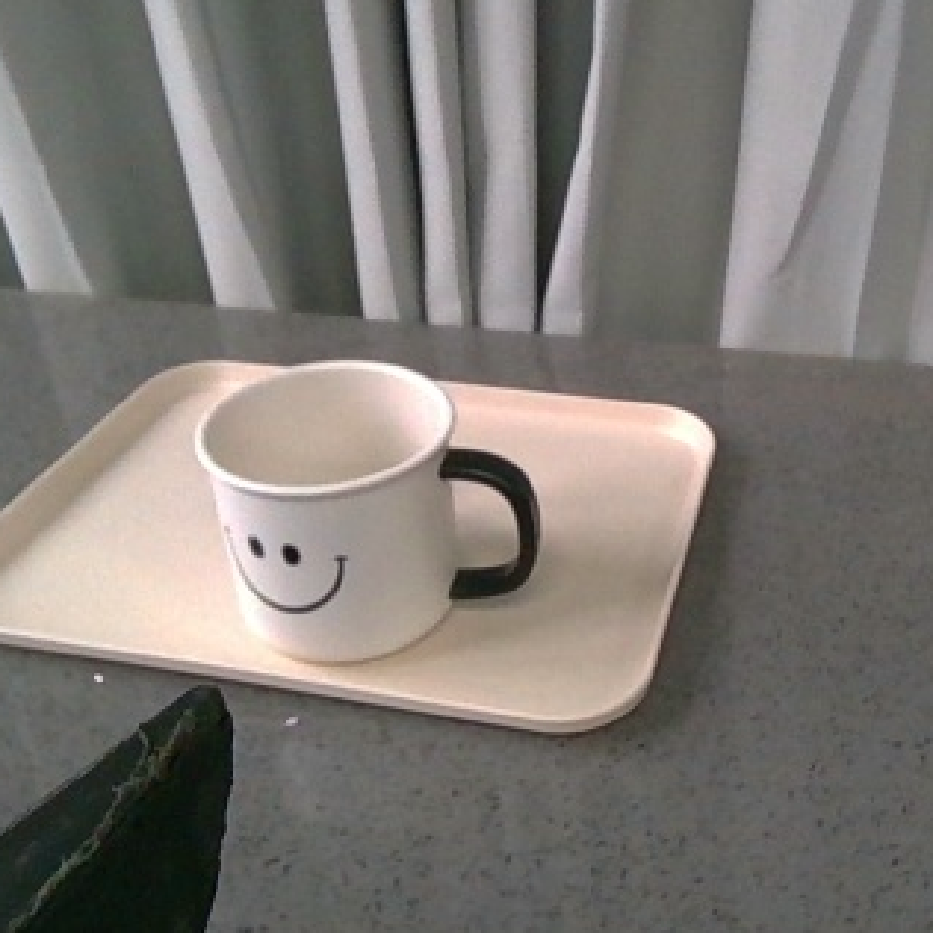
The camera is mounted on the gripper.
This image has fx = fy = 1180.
For my lab report, what is the width of the mug @ (332, 580)? Answer in a sentence.

I'd estimate 107 mm.

i need the depth for the pale pink rectangular plate @ (101, 565)
Tell me briefly.

Estimated at 509 mm.

How far is the mug @ (332, 580) from where the picture was taken? Tell me briefly.

Roughly 422 mm.

